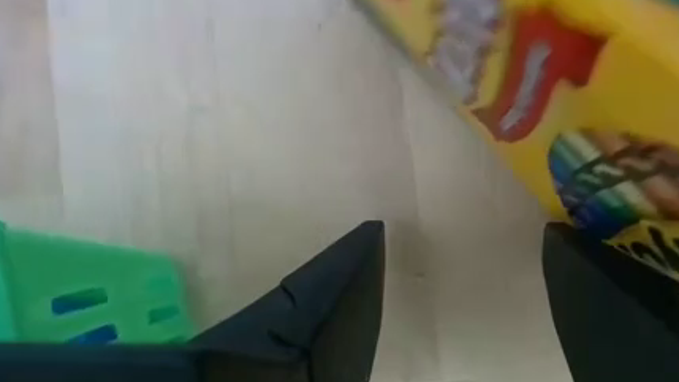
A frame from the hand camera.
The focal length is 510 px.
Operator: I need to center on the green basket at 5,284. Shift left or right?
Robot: My answer: left.
